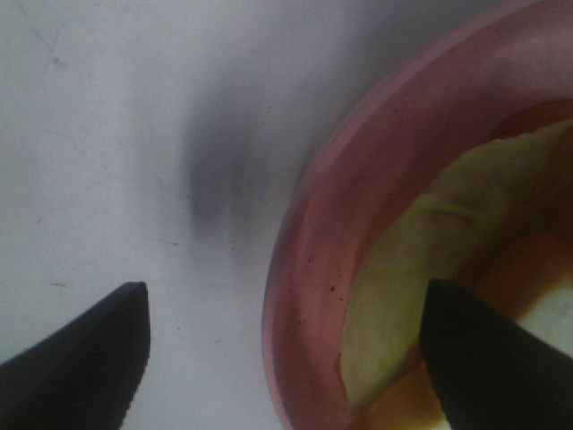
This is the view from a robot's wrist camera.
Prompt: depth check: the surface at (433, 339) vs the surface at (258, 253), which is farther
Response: surface at (258, 253)

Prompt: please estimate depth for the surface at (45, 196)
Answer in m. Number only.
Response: 0.155

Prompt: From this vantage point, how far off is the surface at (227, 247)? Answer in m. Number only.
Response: 0.167

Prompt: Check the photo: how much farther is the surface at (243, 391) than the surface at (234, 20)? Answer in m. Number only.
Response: 0.052

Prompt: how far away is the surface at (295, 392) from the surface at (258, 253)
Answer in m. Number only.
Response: 0.054

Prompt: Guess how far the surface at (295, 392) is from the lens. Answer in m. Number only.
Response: 0.170

